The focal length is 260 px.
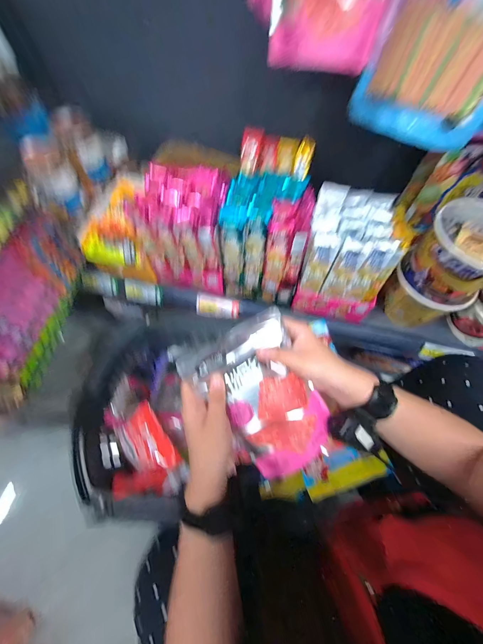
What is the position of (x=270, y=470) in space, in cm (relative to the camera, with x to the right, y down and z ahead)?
(3.6, 18.4, 31.6)

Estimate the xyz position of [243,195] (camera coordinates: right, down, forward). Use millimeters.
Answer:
(3, -218, 441)

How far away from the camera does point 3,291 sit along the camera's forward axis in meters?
0.346

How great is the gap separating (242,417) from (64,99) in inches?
30.73

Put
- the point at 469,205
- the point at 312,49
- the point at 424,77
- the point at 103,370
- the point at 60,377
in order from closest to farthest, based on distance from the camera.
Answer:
the point at 312,49
the point at 424,77
the point at 469,205
the point at 103,370
the point at 60,377

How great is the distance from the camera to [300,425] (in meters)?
0.313

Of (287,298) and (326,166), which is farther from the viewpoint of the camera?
(326,166)

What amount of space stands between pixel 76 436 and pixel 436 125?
2.470 ft

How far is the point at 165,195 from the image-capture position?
1.445 feet

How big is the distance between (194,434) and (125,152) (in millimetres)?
759

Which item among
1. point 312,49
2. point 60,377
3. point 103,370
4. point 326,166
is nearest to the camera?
point 312,49

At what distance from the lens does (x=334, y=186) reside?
45.2cm

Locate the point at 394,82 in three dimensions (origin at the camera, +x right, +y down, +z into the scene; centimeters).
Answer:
(21.6, -33.9, 36.1)

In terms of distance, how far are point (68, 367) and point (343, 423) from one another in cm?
120.2

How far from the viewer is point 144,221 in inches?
17.17

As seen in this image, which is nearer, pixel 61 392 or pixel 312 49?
pixel 312 49

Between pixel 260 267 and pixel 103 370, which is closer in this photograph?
pixel 260 267

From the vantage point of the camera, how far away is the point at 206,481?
0.281m

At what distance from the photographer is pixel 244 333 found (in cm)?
30.2

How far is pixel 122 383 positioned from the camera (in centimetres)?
58.3

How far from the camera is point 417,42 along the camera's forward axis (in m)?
0.327

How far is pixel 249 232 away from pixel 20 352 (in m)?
0.407

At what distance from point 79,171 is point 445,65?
63.0 cm
